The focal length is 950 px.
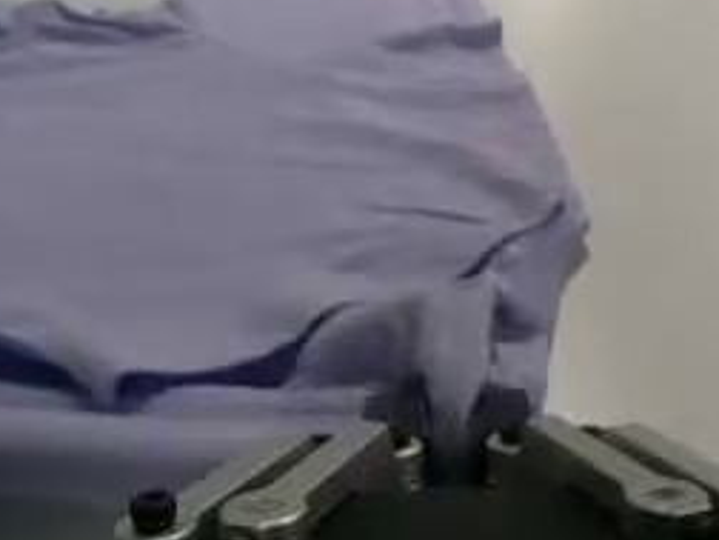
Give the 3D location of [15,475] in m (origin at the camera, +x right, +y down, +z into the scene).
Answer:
(-0.093, 0.056, 0.272)

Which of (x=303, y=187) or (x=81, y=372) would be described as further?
(x=303, y=187)

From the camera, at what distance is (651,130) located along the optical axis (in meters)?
0.43

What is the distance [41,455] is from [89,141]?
170mm

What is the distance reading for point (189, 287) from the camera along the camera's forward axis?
1.087 feet

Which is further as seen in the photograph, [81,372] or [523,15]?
[523,15]

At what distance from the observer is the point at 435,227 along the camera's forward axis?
35.6 centimetres

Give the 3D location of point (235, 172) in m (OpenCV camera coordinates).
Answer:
(-0.048, -0.039, 0.387)

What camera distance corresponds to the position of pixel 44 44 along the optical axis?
1.556ft

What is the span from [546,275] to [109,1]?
314 mm

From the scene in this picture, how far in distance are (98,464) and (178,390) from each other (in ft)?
0.11

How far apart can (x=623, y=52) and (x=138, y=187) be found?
0.26 meters

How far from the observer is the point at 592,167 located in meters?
0.41

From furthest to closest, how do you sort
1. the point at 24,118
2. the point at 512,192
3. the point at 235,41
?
the point at 235,41
the point at 24,118
the point at 512,192

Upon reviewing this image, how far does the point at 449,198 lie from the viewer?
0.37m

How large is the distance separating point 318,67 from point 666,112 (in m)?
0.17

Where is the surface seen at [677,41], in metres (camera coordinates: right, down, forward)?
(0.175, -0.125, 0.499)

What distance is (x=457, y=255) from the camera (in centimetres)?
34.2

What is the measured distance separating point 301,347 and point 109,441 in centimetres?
6.3

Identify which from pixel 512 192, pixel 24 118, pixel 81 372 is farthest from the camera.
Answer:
pixel 24 118

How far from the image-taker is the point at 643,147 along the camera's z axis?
41.7cm

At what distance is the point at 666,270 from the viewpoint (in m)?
0.35

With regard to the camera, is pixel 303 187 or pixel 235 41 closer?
pixel 303 187
